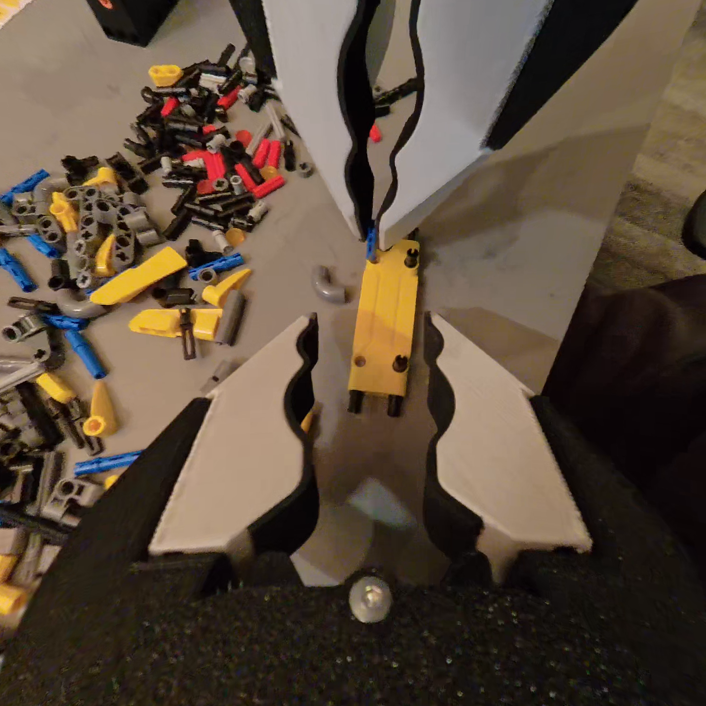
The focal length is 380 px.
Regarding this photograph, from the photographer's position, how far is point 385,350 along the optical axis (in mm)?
157

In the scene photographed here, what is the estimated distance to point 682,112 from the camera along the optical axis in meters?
1.12

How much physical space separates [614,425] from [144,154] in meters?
0.29

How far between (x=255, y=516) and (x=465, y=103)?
0.329 feet

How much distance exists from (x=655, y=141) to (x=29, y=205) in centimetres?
150.1

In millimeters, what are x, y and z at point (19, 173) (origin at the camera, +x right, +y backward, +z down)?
(-163, -199, -88)

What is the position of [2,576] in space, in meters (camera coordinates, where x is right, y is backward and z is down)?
(-0.119, -0.138, 0.077)

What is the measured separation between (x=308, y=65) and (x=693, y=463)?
0.687ft

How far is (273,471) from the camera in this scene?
0.07 meters

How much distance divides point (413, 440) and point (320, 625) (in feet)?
0.35

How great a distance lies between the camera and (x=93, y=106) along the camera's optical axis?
0.697 ft

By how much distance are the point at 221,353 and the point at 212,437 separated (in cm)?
8.9

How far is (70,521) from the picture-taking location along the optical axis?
0.14 metres

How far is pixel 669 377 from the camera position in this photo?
224 mm

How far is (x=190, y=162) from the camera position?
0.19 m

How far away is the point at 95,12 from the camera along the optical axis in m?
0.22

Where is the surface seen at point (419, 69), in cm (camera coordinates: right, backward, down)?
(1.6, -8.9, -6.6)

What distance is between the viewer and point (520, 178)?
19.3 cm
